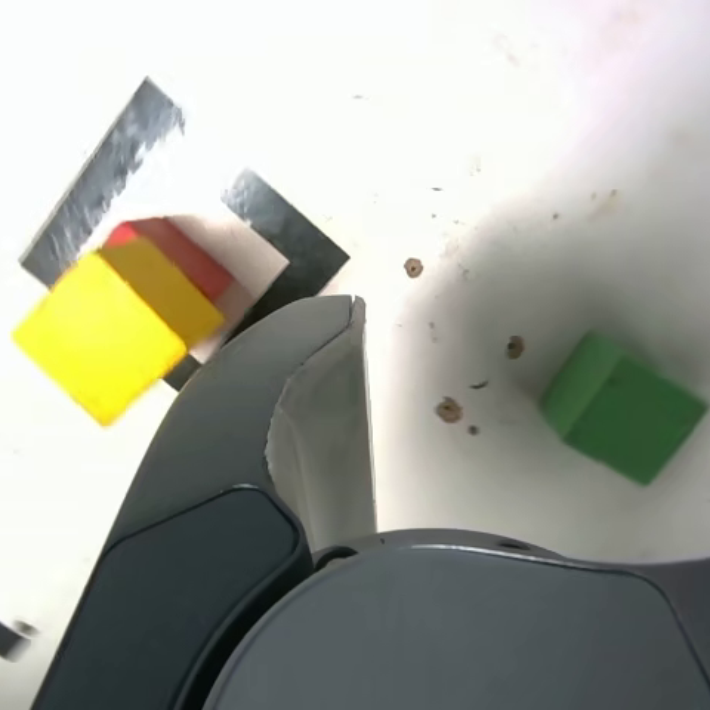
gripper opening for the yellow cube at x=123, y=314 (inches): 2
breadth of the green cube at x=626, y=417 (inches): 2
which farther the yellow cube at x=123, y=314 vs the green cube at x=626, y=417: green cube
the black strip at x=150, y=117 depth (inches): 9
